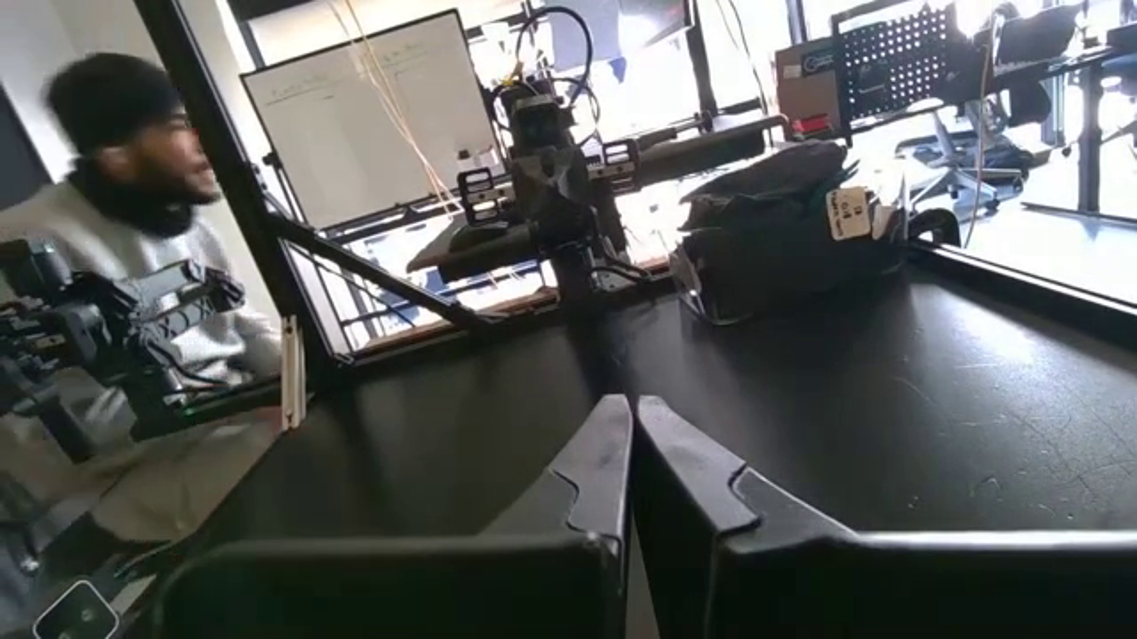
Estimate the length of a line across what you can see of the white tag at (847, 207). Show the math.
Real size ≈ 4.9 cm
Edge pixels: (844, 188), (852, 237)
Size in pixels = √((852 − 844)² + (237 − 188)²) = 50 px
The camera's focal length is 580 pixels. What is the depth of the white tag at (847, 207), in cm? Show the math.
Depth = focal length × real size / size in pixels = 580 × 4.9 / 50 = 56.8 cm
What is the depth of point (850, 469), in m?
0.348
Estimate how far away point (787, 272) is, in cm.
58.0
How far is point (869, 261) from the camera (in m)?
0.582
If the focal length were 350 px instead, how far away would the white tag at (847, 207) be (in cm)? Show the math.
Depth = focal length × real size / size in pixels = 350 × 4.9 / 50 = 34.3 cm
